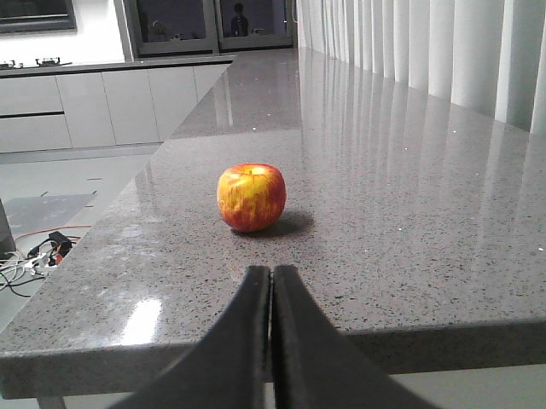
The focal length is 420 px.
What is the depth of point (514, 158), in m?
0.61
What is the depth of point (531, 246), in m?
0.38
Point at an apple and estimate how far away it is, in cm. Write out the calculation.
Pixel: (251, 187)
Opposite edges: (217, 198), (285, 198)
Apparent span = 285 − 217 = 68 px
Actual span ≈ 6.9 cm
Distance = focal length × actual span / apparent span = 420 × 6.9 / 68 = 42.6 cm
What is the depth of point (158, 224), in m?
0.48
